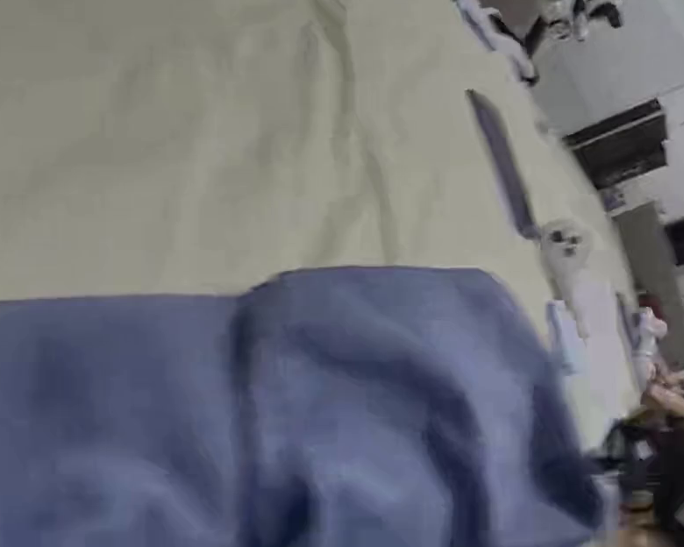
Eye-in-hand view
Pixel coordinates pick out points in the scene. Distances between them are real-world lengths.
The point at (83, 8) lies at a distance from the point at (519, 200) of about 0.462m.
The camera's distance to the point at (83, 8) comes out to 0.161m.
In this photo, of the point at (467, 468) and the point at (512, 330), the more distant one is the point at (512, 330).
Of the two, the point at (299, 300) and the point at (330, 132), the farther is the point at (330, 132).
